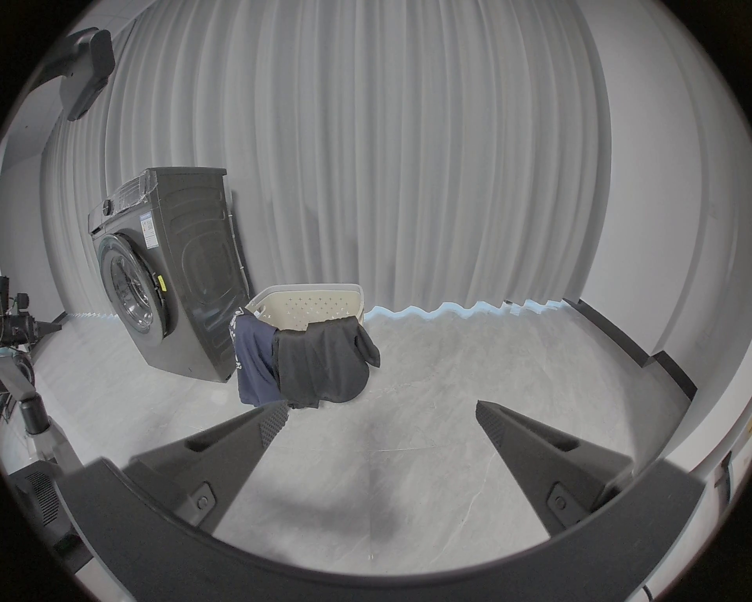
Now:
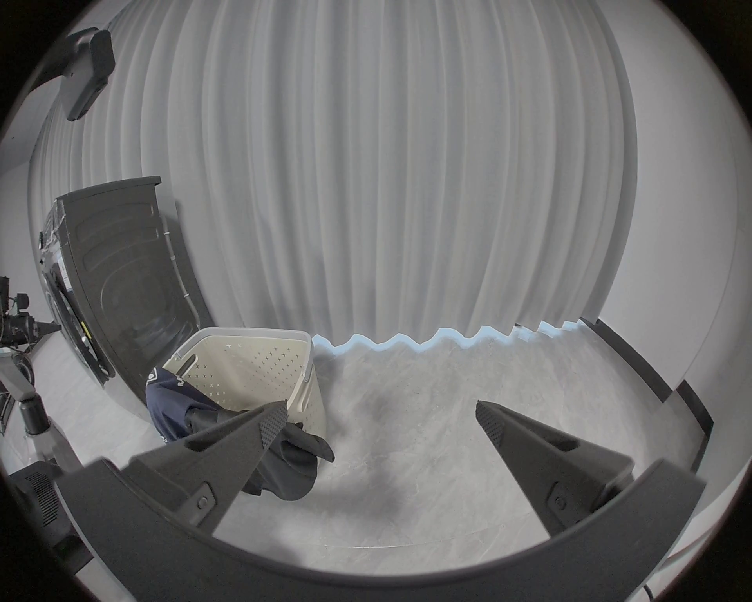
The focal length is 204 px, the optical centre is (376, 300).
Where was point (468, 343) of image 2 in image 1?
[467, 314]
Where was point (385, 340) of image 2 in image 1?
[401, 310]
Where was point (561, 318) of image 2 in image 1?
[545, 297]
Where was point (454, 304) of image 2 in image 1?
[455, 280]
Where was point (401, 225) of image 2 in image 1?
[415, 218]
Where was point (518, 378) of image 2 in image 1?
[508, 338]
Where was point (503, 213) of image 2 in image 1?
[490, 209]
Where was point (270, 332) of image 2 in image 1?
[328, 286]
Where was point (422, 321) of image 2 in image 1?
[430, 295]
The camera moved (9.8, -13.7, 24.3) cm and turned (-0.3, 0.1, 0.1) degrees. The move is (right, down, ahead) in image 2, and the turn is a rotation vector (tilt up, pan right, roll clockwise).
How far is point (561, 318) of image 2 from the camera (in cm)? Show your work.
Same point in image 1: (545, 297)
Lens distortion: too large to triangulate
Estimated depth ≈ 94.2 cm
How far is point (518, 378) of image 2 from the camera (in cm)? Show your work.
Same point in image 1: (508, 338)
Lens distortion: too large to triangulate
Estimated depth ≈ 73.7 cm
